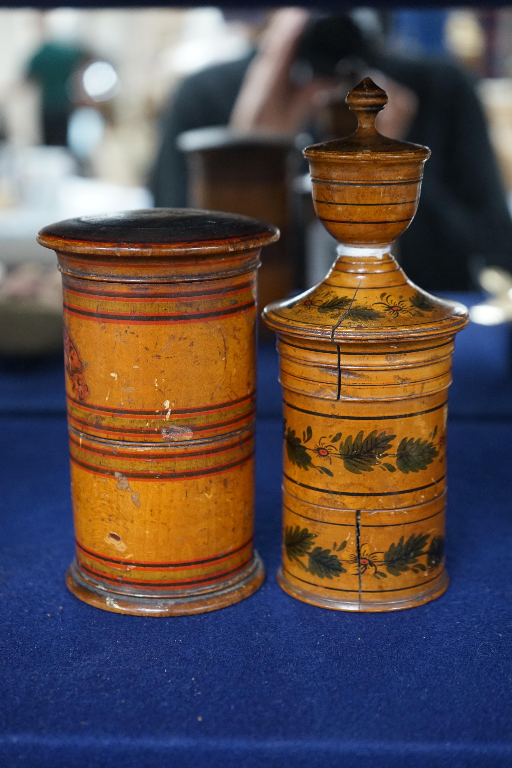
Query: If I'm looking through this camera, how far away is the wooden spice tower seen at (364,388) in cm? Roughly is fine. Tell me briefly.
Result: I'd say 52cm.
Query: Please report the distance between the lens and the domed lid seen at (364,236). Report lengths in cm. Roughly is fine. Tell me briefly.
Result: Roughly 52cm.
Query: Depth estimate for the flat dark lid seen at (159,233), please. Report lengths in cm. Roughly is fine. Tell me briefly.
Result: Roughly 50cm from the viewpoint.
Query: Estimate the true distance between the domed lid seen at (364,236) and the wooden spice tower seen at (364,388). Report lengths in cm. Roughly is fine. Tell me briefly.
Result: About 6cm.
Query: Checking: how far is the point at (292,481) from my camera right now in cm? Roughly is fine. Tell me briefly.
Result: The camera is 54cm from the point at (292,481).
